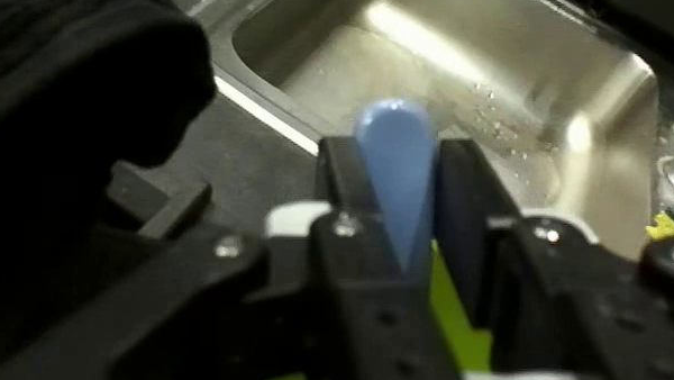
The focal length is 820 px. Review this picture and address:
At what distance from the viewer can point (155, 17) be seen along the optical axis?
0.179 meters

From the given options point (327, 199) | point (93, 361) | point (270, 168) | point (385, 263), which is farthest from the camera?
point (270, 168)

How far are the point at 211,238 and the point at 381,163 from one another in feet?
0.167

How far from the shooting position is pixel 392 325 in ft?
0.324

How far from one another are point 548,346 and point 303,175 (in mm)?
429

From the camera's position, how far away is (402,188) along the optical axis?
16.1 cm

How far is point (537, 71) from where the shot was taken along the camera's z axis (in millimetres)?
1011

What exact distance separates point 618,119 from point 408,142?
85.9 cm

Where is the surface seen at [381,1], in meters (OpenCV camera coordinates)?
(0.055, -0.233, 1.010)

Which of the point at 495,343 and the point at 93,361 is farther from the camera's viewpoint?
the point at 495,343

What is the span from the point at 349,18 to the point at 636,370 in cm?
90.8

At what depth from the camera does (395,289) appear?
10.6 centimetres

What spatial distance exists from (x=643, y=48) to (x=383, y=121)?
2.918 ft

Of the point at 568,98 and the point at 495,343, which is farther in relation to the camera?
the point at 568,98

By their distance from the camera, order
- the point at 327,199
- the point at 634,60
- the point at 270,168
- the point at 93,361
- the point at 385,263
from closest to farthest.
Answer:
the point at 93,361, the point at 385,263, the point at 327,199, the point at 270,168, the point at 634,60

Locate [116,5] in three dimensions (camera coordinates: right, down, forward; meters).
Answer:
(-0.048, -0.040, 0.174)

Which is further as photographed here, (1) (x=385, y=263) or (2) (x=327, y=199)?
(2) (x=327, y=199)

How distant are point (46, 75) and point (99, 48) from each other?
1.3cm

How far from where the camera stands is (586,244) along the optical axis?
5.16 inches

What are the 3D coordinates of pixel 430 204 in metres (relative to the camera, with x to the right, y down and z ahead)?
(0.018, 0.002, 0.164)

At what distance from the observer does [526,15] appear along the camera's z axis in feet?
3.220

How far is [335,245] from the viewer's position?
12.4 cm

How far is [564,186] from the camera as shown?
92.7cm
